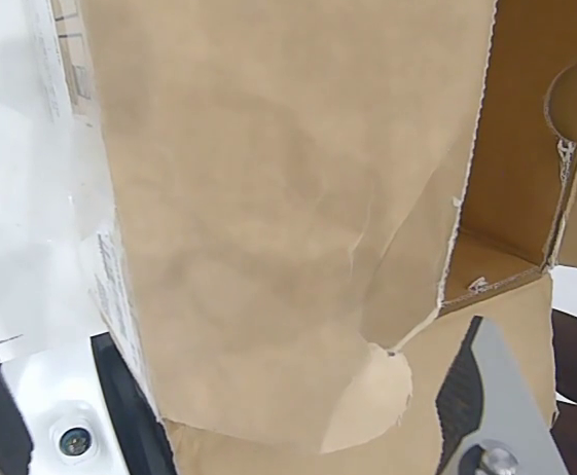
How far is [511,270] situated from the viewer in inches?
14.31

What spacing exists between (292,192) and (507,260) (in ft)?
0.924

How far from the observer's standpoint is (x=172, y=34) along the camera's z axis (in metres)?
0.126

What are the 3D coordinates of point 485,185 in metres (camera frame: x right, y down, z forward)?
(0.150, -0.039, 0.403)

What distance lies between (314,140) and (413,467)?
240 millimetres

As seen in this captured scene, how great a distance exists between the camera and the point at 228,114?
0.137m

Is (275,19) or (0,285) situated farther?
(0,285)

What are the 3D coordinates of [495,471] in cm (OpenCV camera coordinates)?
(3.6, 4.0, 8.4)

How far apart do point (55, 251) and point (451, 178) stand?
0.278 metres

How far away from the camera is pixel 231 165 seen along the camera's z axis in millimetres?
143

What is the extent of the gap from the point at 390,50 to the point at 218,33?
0.150 ft

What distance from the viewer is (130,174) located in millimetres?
138

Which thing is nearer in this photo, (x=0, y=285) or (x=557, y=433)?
(x=0, y=285)

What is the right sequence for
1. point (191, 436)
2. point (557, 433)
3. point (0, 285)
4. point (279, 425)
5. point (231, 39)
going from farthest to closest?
point (557, 433)
point (0, 285)
point (191, 436)
point (279, 425)
point (231, 39)

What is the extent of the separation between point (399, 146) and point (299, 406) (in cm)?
9.8

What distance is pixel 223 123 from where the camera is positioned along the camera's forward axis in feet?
0.452

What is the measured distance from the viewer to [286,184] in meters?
0.148

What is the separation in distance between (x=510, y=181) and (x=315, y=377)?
0.272 metres

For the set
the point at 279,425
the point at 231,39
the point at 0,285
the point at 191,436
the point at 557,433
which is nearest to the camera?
the point at 231,39

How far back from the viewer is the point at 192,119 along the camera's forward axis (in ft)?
0.445

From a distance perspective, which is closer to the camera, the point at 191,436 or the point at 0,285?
the point at 191,436

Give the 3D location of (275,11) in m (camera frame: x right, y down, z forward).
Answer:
(-0.004, -0.056, 0.130)

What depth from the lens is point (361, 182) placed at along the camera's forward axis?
15.2 cm
